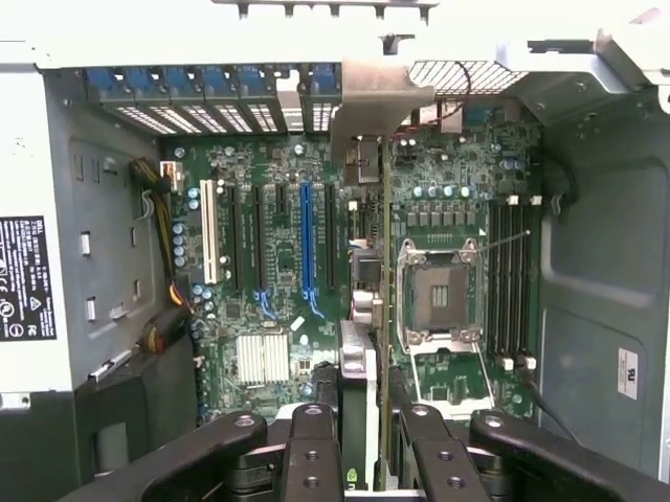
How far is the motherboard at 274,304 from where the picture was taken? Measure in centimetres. The depth is 36.2 centimetres.
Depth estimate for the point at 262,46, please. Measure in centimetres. I'd say 19.8 centimetres.
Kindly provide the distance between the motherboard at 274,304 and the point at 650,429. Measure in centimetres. 27.6 centimetres or so.
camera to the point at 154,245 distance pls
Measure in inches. It's 13.2 inches away.
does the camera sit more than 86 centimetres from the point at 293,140 nope
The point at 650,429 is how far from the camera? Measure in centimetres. Maybe 24.5 centimetres.
